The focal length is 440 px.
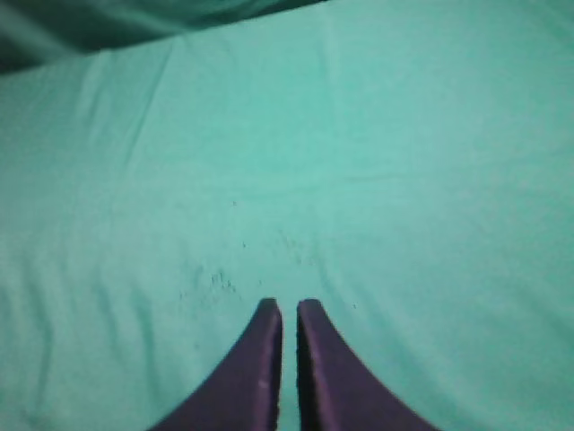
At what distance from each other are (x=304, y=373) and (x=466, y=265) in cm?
26.0

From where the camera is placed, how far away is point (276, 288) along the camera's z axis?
0.349 meters

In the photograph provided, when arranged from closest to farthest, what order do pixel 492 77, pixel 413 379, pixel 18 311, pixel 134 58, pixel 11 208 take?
1. pixel 413 379
2. pixel 18 311
3. pixel 492 77
4. pixel 11 208
5. pixel 134 58

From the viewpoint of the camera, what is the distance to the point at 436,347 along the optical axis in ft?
0.958

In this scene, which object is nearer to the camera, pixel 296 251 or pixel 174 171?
pixel 296 251

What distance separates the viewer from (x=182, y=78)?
0.602m

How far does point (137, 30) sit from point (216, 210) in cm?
46.0

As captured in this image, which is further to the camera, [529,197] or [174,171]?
[174,171]

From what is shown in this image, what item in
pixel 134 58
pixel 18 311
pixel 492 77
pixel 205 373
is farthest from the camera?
pixel 134 58

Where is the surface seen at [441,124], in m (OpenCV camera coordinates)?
(0.145, -0.072, 0.421)

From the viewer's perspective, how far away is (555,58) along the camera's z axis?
0.436 meters

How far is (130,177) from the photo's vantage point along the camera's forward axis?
0.485 meters

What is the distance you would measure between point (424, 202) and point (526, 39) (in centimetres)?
23.8

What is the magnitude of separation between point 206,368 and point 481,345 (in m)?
0.188

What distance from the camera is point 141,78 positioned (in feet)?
2.067

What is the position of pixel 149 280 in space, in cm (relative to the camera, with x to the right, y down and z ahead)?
(-12.1, 7.0, 38.4)

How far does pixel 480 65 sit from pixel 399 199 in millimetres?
192

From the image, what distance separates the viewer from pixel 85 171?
1.688 ft

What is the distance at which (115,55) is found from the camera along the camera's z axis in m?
0.705

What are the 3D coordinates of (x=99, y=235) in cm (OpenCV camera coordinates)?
(-18.7, 3.5, 43.7)

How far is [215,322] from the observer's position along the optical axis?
341 millimetres

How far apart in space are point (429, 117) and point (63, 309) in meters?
0.379

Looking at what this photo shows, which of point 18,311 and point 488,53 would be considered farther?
point 488,53
